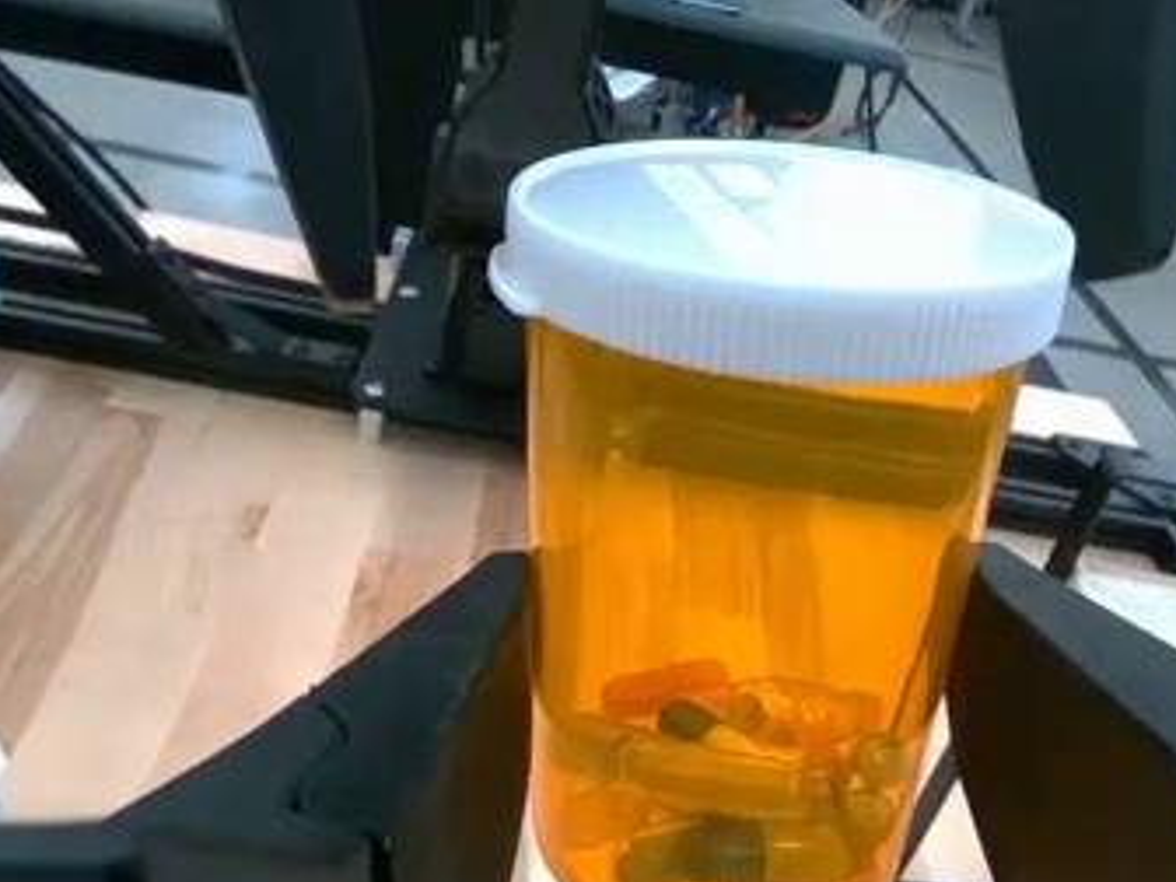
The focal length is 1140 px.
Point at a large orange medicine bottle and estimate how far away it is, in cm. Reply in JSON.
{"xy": [789, 299], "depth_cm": 7.5}
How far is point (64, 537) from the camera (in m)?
0.44
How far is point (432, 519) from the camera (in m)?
0.50
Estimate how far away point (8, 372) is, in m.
0.52
